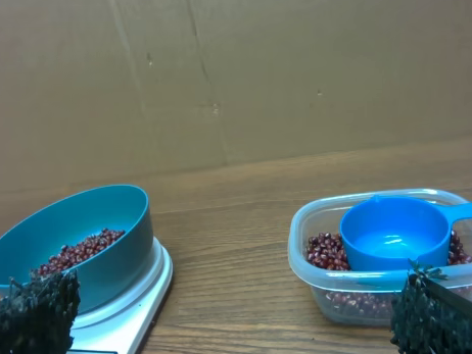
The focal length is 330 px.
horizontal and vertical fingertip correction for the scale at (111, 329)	Left by 124 millimetres, then down by 197 millimetres.
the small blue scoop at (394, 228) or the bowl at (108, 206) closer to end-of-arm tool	The small blue scoop.
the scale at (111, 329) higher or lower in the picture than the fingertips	Lower.
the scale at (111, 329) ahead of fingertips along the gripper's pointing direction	148 millimetres.
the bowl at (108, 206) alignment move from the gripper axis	Left by 170 millimetres, then down by 146 millimetres.
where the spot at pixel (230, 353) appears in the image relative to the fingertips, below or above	Below.
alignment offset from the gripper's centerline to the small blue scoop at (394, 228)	Right by 148 millimetres, then down by 115 millimetres.
